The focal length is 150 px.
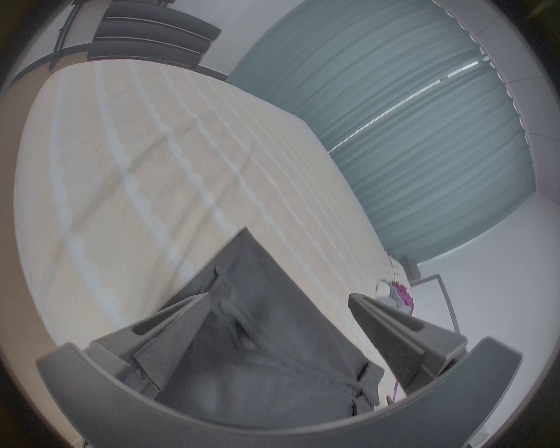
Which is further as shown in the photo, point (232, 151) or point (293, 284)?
point (232, 151)

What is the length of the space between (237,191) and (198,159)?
76 mm

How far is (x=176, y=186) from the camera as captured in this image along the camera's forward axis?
0.157m

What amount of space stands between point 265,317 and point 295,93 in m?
1.843

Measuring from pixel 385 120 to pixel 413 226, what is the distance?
3.668ft

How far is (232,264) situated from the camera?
169 mm

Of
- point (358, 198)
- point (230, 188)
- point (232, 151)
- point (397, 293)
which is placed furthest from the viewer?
point (358, 198)

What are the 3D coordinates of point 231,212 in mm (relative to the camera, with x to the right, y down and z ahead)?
(-66, -16, 205)

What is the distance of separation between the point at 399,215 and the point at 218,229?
177.2 cm

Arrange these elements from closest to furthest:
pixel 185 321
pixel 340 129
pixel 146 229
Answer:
pixel 185 321 < pixel 146 229 < pixel 340 129

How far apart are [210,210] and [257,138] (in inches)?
10.66

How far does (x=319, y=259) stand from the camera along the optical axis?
320 millimetres

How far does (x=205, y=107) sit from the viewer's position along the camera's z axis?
261 mm

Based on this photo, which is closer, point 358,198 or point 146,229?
point 146,229

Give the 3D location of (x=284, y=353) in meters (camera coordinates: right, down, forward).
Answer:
(0.006, 0.164, 0.156)

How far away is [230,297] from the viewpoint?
0.488 ft

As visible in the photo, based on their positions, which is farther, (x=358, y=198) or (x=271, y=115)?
(x=358, y=198)

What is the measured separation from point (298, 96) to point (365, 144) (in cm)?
83.4

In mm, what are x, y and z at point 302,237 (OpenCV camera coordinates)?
(47, 28, 307)

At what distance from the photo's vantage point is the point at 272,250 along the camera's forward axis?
0.231 meters

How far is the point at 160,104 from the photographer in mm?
174

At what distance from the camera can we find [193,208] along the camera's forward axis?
164mm

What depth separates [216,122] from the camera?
0.874ft
